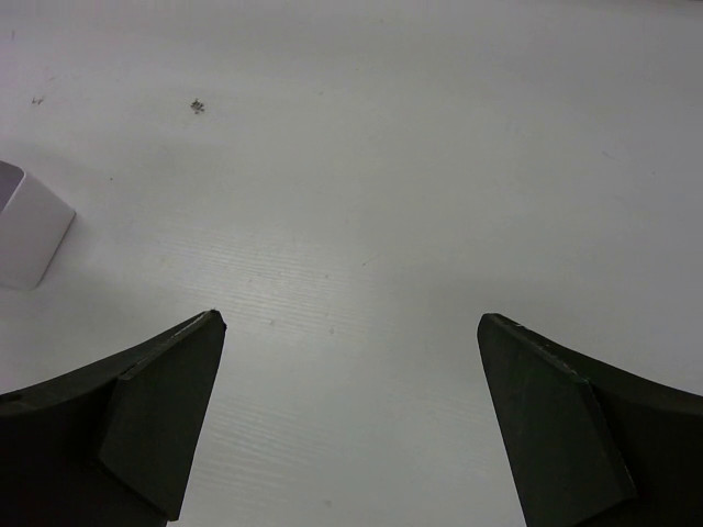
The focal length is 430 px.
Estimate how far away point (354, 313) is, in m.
0.374
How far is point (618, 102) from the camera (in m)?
0.444
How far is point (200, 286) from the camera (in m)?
0.395
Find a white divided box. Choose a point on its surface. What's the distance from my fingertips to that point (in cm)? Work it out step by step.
Where the fingertips would meet: at (347, 322), depth ≈ 14.9 cm
White divided box: at (35, 219), depth ≈ 38.9 cm
Forward = object depth - fingertip depth = 38.9 - 14.9 = 24.0 cm
Right of the fingertips ≈ -28.4 cm
Down from the fingertips ≈ -6.0 cm
Total distance = sqrt(forward^2 + right^2 + down^2) = sqrt(24.0^2 + (-28.4)^2 + (-6.0)^2) = 37.7 cm
